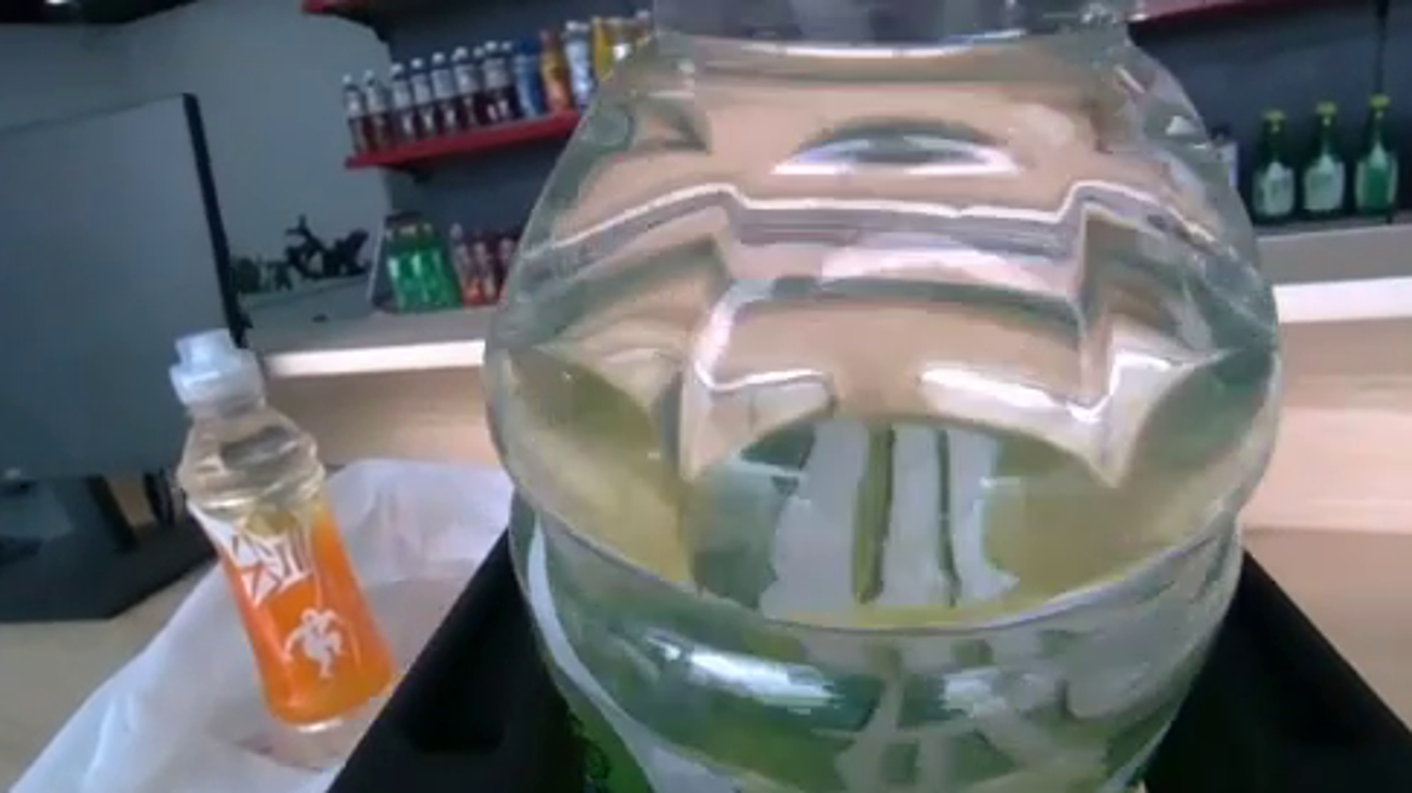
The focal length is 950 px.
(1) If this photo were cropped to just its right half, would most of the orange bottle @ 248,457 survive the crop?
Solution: no
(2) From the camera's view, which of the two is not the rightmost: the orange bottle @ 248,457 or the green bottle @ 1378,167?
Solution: the orange bottle
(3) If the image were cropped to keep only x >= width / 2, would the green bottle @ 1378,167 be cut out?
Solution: no
